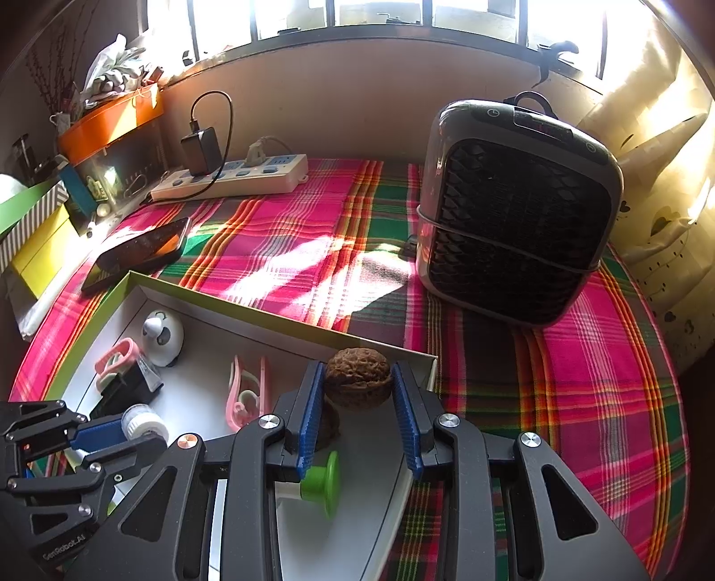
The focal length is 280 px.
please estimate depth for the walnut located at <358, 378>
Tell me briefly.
Approximately 107 mm.
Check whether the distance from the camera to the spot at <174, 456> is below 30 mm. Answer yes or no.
no
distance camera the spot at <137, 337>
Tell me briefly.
Approximately 169 mm.
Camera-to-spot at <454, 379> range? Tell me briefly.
Approximately 149 mm.
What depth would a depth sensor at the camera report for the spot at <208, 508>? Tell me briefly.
Close to 52 mm.
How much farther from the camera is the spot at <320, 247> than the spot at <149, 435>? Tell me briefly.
Roughly 128 mm.
